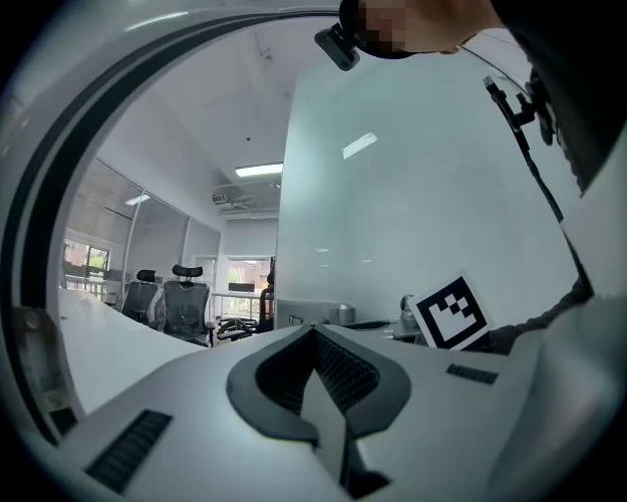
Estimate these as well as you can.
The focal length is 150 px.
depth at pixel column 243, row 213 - 158.9 in.
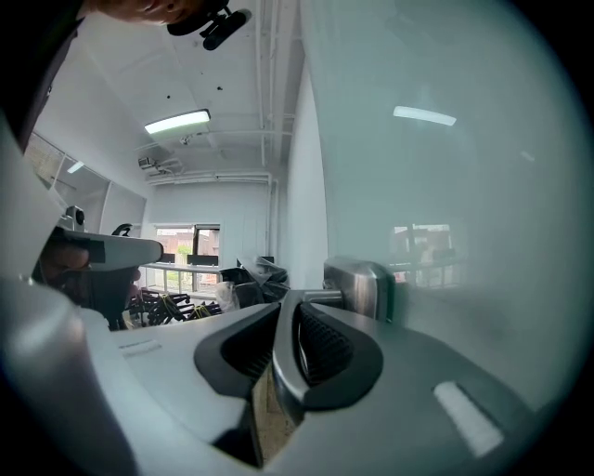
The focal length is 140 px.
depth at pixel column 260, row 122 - 87.2 in.
